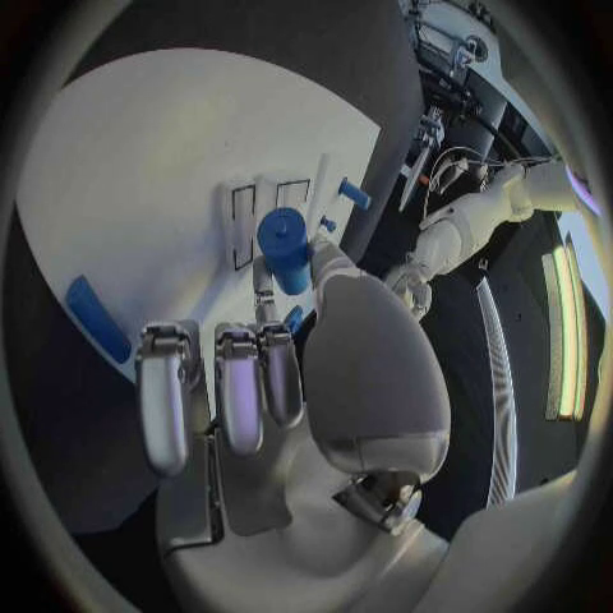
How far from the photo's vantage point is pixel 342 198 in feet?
0.800

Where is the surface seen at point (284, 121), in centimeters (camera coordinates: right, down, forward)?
(-1.4, -11.0, 10.1)

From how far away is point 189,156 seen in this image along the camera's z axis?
6.9cm

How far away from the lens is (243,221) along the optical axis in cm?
11.3

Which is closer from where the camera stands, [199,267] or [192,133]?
[192,133]

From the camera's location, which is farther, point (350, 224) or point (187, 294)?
point (350, 224)

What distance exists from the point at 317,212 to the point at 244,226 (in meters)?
0.117

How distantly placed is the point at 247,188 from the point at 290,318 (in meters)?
0.251

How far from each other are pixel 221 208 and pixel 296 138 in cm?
7.9

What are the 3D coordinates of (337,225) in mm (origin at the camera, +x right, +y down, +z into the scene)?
(63, -114, 290)

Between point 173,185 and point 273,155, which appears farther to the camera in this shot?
point 273,155

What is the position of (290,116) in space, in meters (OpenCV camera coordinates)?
(-0.009, -0.116, 0.102)

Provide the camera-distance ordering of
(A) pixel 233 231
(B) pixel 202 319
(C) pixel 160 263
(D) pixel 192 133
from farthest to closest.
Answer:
(B) pixel 202 319, (A) pixel 233 231, (C) pixel 160 263, (D) pixel 192 133

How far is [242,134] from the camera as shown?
8.5 cm

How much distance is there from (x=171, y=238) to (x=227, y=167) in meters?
0.050

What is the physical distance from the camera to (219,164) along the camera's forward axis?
8.6cm

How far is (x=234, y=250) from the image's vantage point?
0.122 m

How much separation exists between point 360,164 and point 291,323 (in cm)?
26.2

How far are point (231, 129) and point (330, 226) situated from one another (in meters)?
0.157

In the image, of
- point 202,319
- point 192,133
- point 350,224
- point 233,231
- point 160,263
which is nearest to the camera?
point 192,133

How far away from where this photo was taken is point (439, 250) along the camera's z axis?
304mm

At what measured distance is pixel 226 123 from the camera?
0.074m

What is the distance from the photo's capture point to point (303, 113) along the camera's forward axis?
10.7 cm
